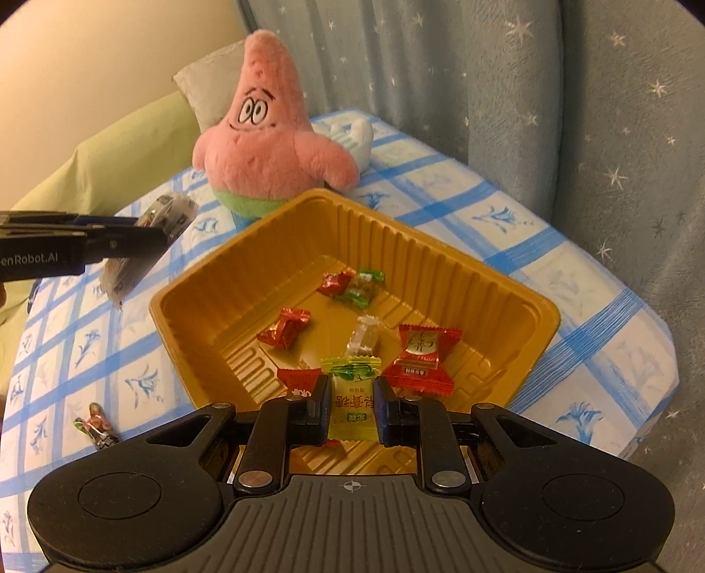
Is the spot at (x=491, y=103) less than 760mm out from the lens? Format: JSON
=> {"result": true}
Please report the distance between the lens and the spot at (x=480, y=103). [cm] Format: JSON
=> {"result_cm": 33.7}
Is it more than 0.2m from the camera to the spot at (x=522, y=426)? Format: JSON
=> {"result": false}
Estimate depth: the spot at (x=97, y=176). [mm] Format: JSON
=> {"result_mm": 1056}
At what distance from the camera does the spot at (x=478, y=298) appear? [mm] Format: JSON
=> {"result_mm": 232}
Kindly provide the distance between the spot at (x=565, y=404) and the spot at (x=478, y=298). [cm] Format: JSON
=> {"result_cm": 11.2}
